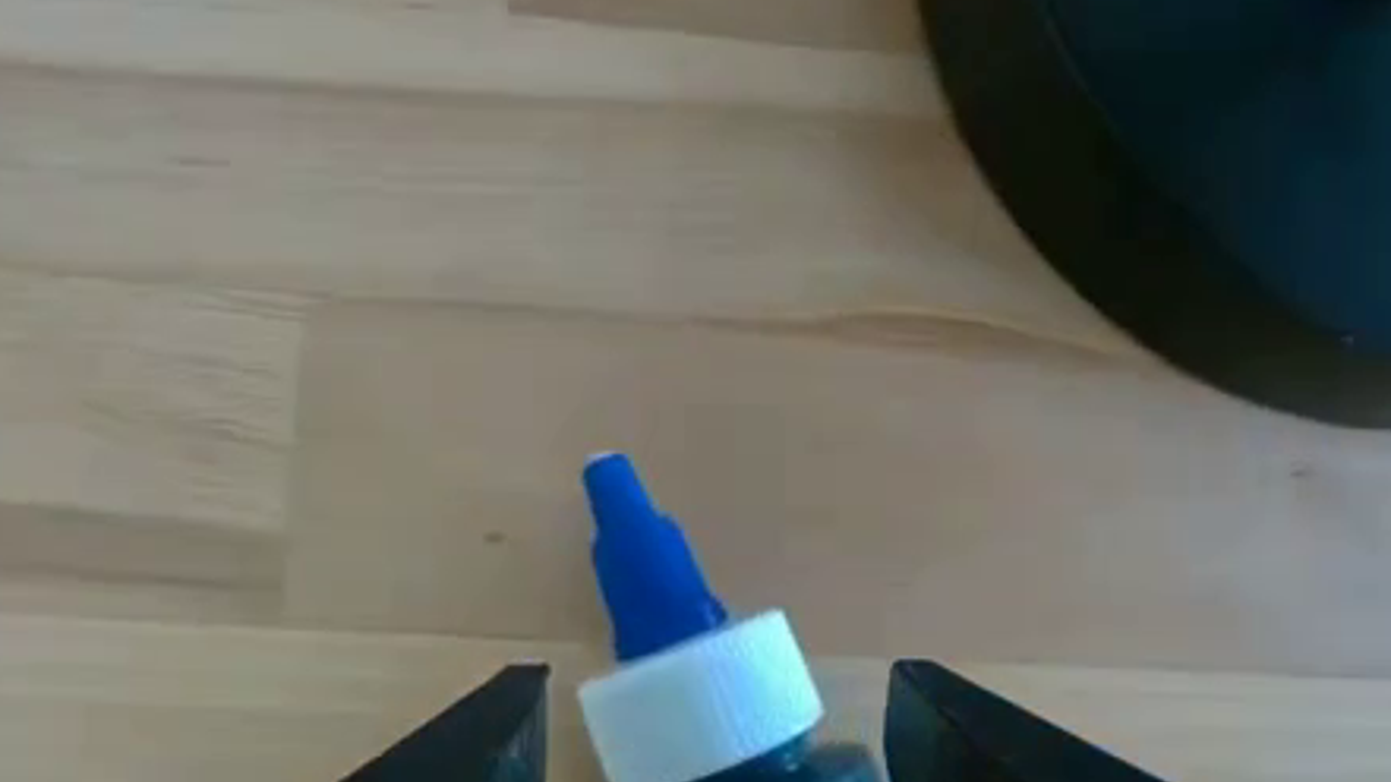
What width must the gripper clear to close on the white cap?
=> 1.4 centimeters
Tell me the actual length of the white cap.
=> 2.7 centimeters
